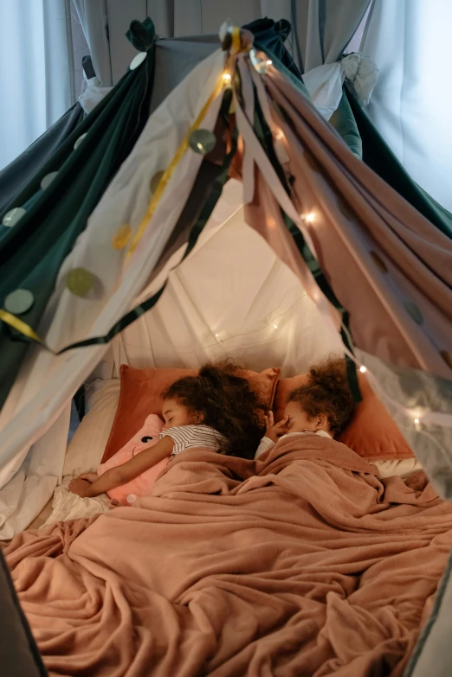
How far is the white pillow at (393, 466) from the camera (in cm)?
191.4
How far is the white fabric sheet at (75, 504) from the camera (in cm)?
185.9
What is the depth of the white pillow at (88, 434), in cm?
224.2
